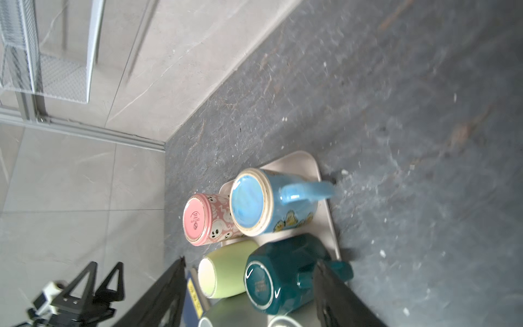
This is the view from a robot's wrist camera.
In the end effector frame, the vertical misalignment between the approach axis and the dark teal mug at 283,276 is 4.2 inches down.
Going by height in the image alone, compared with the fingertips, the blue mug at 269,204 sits higher.
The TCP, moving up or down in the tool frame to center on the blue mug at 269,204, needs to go 2.0 inches down.
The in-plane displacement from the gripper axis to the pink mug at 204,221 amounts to 3.2 inches left and 5.2 inches down.
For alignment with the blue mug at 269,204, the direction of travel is right.
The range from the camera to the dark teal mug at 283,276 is 8.0 inches.
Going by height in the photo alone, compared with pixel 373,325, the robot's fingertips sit higher.
